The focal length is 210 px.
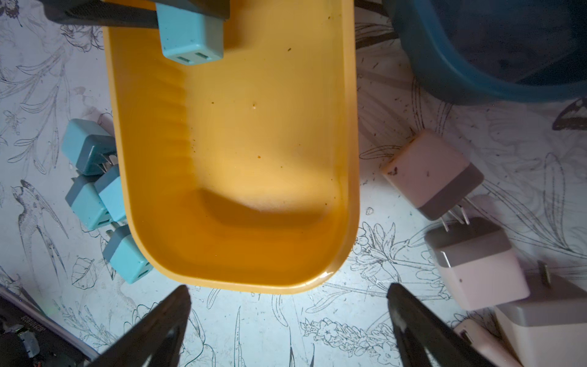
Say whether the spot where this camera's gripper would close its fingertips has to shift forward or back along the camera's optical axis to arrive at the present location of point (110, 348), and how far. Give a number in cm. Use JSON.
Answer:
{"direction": "back", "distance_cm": 3.3}

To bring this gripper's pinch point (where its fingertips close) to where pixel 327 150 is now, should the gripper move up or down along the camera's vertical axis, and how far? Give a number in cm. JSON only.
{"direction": "up", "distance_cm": 7.4}

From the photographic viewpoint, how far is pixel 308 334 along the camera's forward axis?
0.643ft

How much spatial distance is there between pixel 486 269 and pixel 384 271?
65mm

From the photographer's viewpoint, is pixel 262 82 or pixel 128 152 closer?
pixel 128 152

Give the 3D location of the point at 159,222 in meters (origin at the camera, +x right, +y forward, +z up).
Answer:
(-0.104, 0.166, -0.031)

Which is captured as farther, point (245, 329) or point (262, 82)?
point (245, 329)

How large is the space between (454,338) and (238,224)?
0.17 metres

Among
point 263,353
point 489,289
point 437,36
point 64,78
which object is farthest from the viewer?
point 64,78

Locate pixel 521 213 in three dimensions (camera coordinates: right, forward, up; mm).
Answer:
(163, 144, -21)

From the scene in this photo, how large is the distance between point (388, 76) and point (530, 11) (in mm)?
89

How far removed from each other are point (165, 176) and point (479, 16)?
262mm

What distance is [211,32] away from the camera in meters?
0.14

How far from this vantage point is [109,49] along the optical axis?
14.5 centimetres

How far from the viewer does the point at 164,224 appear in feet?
0.55

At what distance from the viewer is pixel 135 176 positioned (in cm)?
15.5

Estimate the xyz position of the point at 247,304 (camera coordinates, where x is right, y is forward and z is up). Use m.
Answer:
(-0.043, 0.211, -0.118)

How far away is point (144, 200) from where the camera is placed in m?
0.16

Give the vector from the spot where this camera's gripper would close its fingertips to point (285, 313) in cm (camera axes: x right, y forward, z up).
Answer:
(-0.4, 10.5, -7.0)

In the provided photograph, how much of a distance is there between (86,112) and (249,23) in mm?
221

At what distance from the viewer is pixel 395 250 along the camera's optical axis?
6.64 inches

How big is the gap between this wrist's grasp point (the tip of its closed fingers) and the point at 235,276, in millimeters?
56

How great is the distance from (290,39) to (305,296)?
0.701ft

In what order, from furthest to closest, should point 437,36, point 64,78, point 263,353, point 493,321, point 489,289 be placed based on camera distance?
1. point 64,78
2. point 263,353
3. point 493,321
4. point 489,289
5. point 437,36

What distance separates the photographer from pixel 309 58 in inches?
6.77

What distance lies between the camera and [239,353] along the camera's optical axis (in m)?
0.22

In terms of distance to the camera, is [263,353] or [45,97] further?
[45,97]
